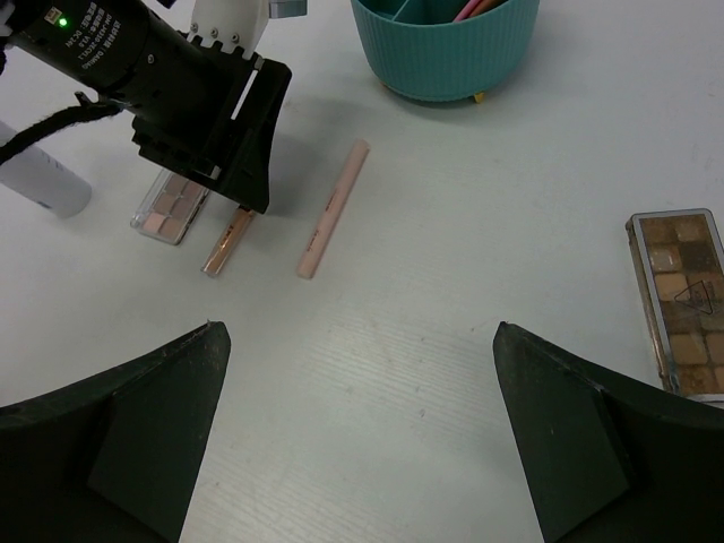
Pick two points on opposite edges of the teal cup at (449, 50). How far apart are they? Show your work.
Actual span ≈ 12.8 cm
Edge pixels: (364, 50), (525, 50)
Apparent span = 525 - 364 = 161 px
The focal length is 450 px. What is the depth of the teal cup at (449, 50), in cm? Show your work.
Depth = focal length · actual span / apparent span = 450 · 12.8 / 161 = 35.8 cm
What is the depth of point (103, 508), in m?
0.079
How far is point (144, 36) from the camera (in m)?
0.227
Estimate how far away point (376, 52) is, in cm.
35.4
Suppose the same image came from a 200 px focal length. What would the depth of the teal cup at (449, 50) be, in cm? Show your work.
Depth = focal length · actual span / apparent span = 200 · 12.8 / 161 = 15.9 cm
